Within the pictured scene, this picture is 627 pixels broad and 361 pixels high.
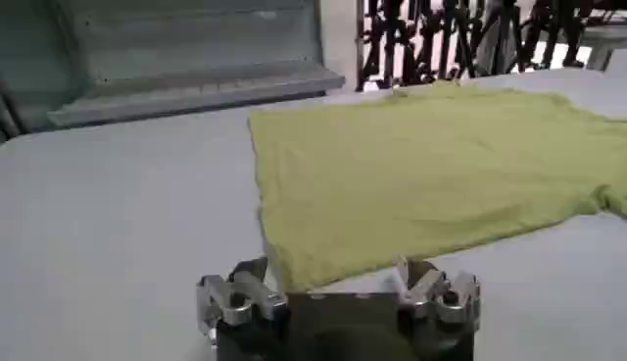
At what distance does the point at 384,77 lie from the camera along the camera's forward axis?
4.064 feet

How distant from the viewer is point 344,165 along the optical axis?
1.255 ft

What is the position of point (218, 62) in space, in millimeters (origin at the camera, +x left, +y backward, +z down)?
(386, -1302, -493)

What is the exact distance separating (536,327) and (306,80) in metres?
1.009

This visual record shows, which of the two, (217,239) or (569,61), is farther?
(569,61)

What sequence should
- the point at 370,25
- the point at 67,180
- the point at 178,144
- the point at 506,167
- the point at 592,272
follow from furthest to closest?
1. the point at 370,25
2. the point at 178,144
3. the point at 67,180
4. the point at 506,167
5. the point at 592,272

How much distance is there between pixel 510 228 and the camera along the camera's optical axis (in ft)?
0.876

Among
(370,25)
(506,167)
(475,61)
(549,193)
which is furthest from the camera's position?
(475,61)

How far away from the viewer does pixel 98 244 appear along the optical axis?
0.277 meters

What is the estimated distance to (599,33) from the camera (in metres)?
1.391

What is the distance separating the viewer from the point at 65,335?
0.200m

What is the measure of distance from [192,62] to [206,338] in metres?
1.299

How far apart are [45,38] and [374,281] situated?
1.360 metres

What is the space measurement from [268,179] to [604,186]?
0.332 meters

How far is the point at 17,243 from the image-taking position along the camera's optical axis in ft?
0.938

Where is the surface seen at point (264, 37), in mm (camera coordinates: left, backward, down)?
(204, -1305, -594)

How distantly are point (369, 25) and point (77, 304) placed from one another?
1371 mm

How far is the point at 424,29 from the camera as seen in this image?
47.89 inches

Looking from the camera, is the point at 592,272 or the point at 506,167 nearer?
the point at 592,272

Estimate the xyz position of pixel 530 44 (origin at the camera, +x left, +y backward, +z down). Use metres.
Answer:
(-0.878, -1.302, -0.568)

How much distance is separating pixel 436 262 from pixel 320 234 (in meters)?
0.091

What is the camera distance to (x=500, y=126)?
0.468 metres

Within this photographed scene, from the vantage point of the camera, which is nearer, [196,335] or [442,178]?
[196,335]
